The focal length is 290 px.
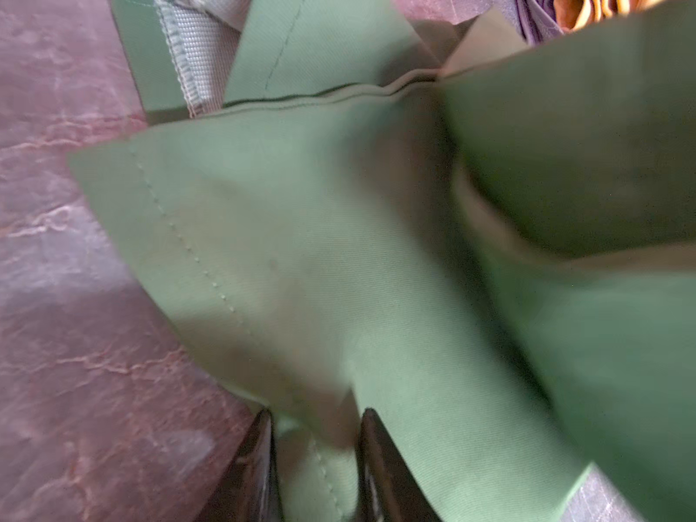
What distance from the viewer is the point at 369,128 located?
4.29 inches

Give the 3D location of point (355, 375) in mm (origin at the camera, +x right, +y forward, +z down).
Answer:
(2, 107, 38)

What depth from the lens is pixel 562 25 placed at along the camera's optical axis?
0.229 m

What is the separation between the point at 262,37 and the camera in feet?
0.300

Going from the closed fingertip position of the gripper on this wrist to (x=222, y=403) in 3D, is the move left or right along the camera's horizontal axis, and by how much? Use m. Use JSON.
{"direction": "left", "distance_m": 0.030}

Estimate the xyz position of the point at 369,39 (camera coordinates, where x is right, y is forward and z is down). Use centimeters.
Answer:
(0.7, 10.7, -7.5)

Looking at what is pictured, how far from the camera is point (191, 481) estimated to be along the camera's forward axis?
8.3 centimetres

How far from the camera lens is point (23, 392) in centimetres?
6.6

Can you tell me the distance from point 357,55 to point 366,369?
0.107 metres

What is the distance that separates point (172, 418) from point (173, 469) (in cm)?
1.3

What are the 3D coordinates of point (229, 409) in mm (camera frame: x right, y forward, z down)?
(-39, 92, 45)

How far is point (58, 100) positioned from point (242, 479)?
111 mm

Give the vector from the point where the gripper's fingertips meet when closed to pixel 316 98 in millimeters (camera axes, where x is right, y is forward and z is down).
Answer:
(-1, 8, -104)

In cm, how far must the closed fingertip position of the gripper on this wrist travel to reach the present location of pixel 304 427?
0.5

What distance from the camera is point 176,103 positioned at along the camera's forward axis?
0.094 m

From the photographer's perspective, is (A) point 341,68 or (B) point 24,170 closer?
(B) point 24,170

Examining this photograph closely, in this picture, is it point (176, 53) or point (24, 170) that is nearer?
point (24, 170)

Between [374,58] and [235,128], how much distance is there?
0.058 m

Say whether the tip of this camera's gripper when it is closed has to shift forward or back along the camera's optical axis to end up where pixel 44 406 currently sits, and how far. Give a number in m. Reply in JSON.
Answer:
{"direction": "back", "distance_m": 0.027}

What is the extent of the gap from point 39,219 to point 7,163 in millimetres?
16

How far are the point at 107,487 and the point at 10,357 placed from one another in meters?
0.041

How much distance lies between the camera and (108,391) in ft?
0.247

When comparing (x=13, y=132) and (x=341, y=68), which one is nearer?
(x=13, y=132)

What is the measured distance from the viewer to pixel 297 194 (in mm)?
100

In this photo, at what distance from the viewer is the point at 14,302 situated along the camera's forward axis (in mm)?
67
